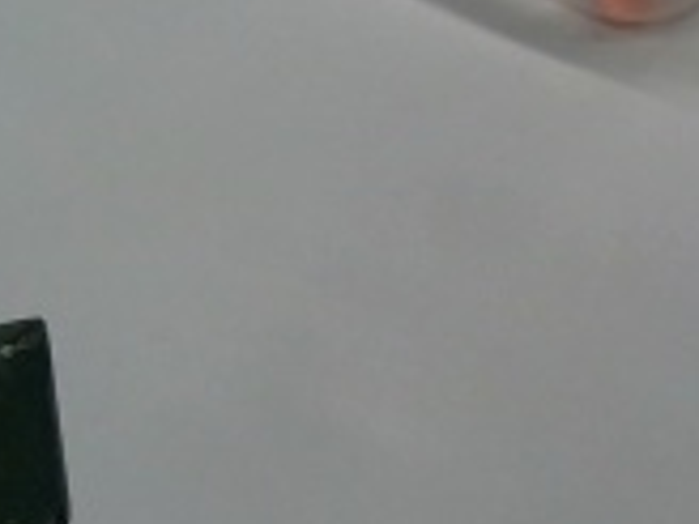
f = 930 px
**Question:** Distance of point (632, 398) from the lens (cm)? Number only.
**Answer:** 20.1

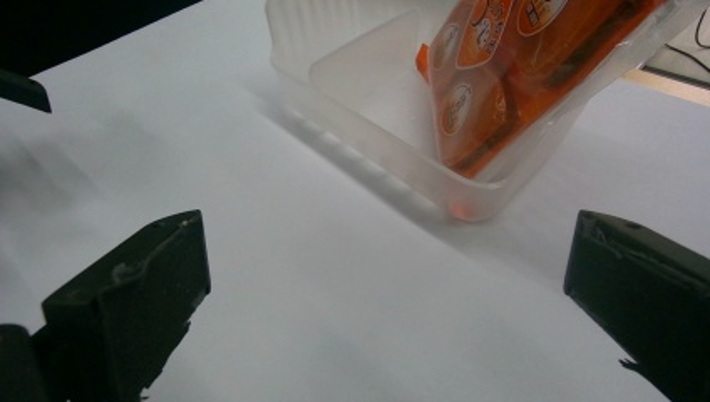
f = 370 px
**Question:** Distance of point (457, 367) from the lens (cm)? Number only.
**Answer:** 19.7

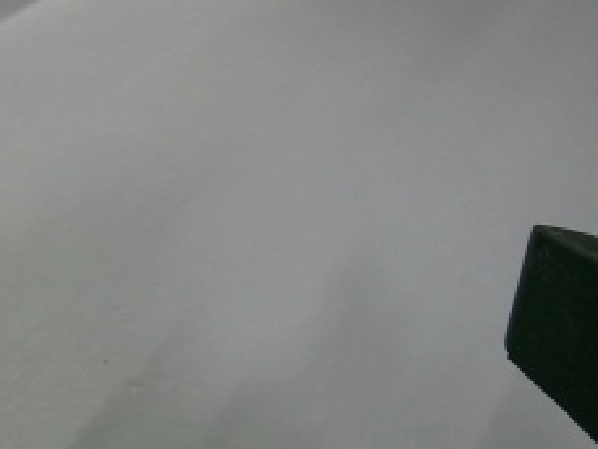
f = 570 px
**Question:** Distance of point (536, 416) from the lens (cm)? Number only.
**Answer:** 14.1

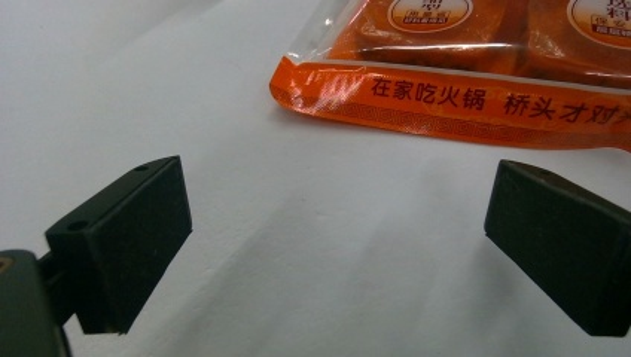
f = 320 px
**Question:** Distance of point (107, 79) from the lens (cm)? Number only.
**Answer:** 18.0

